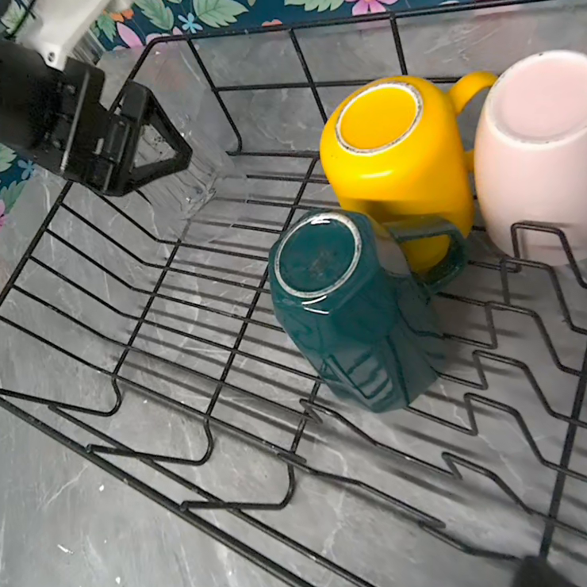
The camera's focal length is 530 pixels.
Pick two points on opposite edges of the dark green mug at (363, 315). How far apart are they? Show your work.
Actual size ≈ 10.3 cm
Edges: (356, 402), (371, 219)
Size in pixels = √((371 − 356)² + (402 − 219)²) = 184 px
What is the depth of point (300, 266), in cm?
27.3
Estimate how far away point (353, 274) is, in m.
0.26
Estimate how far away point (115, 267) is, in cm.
56.5
